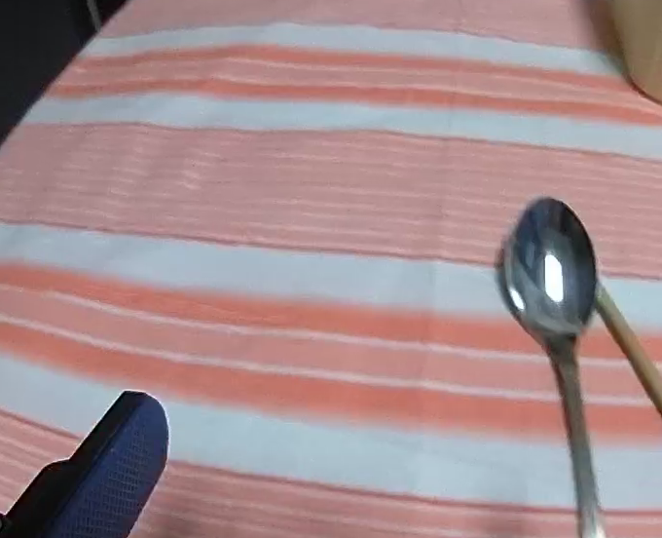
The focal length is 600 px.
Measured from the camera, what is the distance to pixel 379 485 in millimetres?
207

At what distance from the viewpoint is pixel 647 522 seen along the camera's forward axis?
0.595ft

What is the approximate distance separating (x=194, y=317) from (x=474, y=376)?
0.12 m

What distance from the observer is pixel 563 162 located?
0.30 m

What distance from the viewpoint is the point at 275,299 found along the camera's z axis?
263 millimetres

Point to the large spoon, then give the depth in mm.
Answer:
(559, 353), 229 mm

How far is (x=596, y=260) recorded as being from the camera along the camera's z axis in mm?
240

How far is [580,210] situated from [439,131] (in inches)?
3.54

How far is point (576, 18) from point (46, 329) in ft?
1.30

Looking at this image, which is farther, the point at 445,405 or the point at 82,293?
the point at 82,293

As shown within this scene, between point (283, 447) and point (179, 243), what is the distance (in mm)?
118

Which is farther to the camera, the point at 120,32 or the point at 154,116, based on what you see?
the point at 120,32

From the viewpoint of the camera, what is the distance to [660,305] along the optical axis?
0.779 ft

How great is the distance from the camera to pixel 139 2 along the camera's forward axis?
46.2 centimetres

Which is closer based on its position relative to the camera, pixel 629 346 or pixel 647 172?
pixel 629 346

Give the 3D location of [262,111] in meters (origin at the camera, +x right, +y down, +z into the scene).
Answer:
(-0.042, -0.092, 0.344)

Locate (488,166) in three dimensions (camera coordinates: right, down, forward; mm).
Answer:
(81, -53, 299)

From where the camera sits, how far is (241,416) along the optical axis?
0.757 feet
